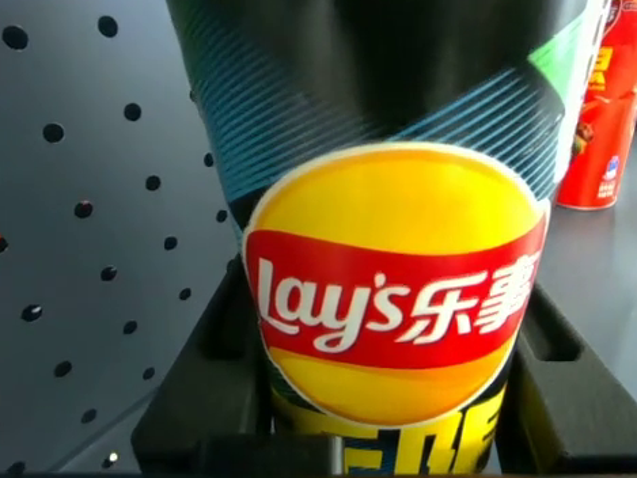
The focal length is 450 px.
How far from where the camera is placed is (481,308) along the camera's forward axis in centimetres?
6.2

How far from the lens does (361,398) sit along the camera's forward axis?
0.069 meters

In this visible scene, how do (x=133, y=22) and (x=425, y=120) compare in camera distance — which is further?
(x=133, y=22)

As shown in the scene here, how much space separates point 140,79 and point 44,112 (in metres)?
0.034

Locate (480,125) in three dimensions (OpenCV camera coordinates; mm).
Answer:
(18, -13, 49)

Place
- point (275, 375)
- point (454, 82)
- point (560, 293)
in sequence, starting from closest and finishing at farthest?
point (454, 82)
point (275, 375)
point (560, 293)

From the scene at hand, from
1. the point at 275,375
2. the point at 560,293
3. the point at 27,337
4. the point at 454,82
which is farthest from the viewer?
the point at 560,293

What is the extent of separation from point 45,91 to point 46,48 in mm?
12

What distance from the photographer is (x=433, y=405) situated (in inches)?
2.69

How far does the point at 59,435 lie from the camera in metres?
0.167

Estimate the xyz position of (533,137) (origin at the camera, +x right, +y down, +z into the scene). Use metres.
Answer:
(0.026, -0.012, 0.052)

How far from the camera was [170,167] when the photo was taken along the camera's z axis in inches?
6.94

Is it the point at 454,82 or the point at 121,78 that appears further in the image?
the point at 121,78

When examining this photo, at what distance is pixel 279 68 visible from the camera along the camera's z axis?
5.0 centimetres

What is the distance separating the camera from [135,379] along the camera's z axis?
18.7cm

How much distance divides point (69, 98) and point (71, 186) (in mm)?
28

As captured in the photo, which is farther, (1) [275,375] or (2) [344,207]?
(1) [275,375]

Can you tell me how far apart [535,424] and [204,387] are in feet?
0.179

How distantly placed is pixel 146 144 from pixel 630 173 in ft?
1.659

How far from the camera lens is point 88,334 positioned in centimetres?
16.7

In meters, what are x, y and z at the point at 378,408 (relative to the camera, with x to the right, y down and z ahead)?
(0.009, 0.027, 0.069)

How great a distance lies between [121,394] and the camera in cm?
18.4

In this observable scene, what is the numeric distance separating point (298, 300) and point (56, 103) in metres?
0.119
